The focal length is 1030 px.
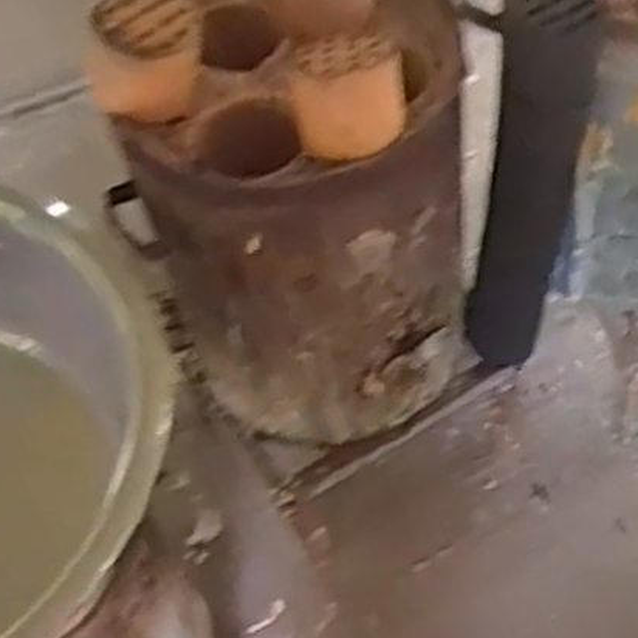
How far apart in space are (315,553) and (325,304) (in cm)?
57.7

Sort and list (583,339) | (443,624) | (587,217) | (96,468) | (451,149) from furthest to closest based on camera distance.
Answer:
(583,339)
(443,624)
(587,217)
(96,468)
(451,149)

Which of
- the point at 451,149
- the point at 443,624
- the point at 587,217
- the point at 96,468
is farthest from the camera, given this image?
the point at 443,624

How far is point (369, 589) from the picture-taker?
1.604 metres

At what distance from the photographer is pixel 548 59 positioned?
43.52 inches

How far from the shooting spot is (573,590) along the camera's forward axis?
155.6cm

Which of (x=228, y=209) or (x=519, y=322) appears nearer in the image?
(x=228, y=209)

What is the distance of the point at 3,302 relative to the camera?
118.2cm

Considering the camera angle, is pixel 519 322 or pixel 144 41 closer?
pixel 144 41

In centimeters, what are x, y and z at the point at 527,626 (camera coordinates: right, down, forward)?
(32.2, 47.9, 154.9)

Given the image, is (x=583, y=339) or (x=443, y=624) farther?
(x=583, y=339)

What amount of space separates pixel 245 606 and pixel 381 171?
2.662 feet

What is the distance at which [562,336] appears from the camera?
69.82 inches

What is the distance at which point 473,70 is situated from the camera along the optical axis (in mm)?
1141

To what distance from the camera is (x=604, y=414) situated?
1.712 m

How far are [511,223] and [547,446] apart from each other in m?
0.596

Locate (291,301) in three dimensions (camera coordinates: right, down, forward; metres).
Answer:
(-0.028, -0.019, 1.149)

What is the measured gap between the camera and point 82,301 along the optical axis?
1139 mm

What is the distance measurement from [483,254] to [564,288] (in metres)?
0.179

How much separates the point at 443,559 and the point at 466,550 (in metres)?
0.040

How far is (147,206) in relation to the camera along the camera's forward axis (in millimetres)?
1166

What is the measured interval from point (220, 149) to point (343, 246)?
7.57 inches

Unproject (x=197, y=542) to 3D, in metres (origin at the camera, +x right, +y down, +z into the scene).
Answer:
(-0.132, 0.247, 1.151)
